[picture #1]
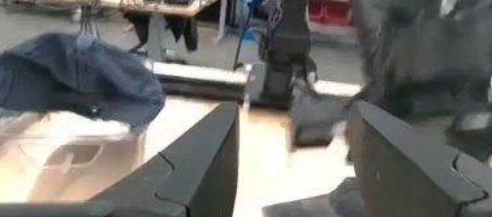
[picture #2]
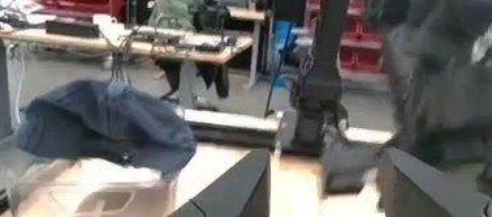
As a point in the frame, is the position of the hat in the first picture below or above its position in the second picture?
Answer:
Above
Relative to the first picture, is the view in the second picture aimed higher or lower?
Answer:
Higher
